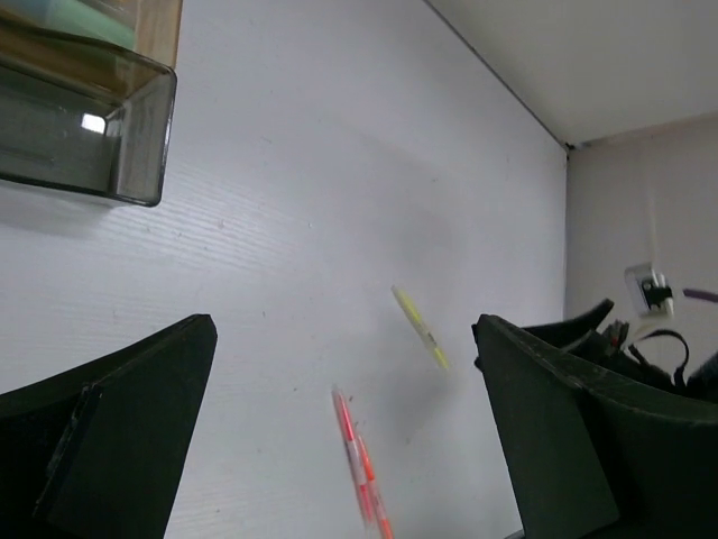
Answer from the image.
Is the distance from the camera to the yellow pen at 421,329 greater than the distance to the spot at pixel 306,193? Answer yes or no. -> Yes.
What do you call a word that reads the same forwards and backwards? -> A palindrome
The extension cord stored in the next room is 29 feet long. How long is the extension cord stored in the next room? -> 29 feet
Where along the depth axis is the spot at pixel 33,82, counting from the camera, in mm? A rough figure will do. -> It's 253 millimeters away.
What's the distance to the spot at pixel 541,93 from the camera position, in mm? A rough figure will do. -> Its depth is about 750 millimeters.
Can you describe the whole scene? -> Two dark gripper fingers reach in over a pale, wood-grained surface where slim yellow and pinkish-red pen-like items lie. A smoky see-through container sits at the upper left. Pale walls, a white outlet and some black plugs or cables are on the right.
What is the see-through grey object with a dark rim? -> It is a transparent, smoky grey plastic container.
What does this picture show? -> It shows a robot gripper's dark fingers above a pale surface with some slim, brightly coloured sticks or pens and a container on it.
